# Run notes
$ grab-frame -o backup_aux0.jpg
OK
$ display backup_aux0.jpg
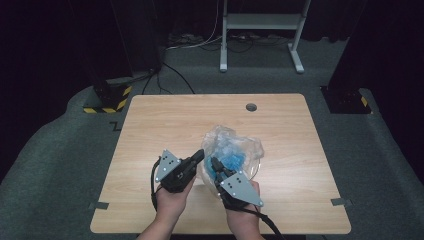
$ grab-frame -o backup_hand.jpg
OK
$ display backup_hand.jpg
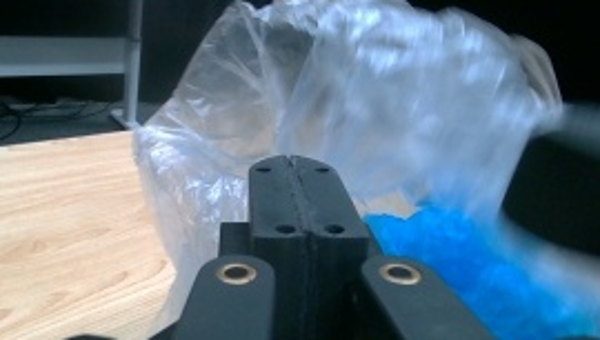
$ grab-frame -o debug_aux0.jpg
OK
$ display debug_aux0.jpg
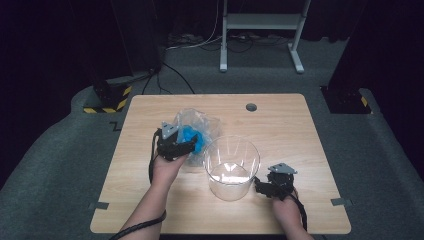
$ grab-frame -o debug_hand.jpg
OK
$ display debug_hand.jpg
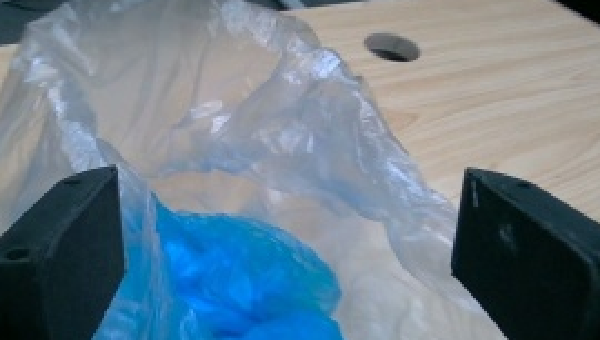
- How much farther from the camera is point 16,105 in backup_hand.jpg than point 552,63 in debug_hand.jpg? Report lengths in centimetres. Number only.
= 141.6
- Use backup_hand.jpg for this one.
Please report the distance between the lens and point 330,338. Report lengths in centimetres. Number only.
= 8.3
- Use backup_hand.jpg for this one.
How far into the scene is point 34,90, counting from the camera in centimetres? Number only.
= 191.0
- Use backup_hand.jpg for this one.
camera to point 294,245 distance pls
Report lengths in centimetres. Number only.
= 8.0
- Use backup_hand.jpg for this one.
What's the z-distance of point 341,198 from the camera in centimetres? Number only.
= 9.4
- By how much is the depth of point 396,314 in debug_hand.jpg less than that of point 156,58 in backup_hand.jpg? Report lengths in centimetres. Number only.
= 195.7
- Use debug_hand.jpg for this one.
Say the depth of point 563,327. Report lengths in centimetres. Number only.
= 7.5
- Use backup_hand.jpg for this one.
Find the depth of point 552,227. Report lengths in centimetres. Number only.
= 9.3
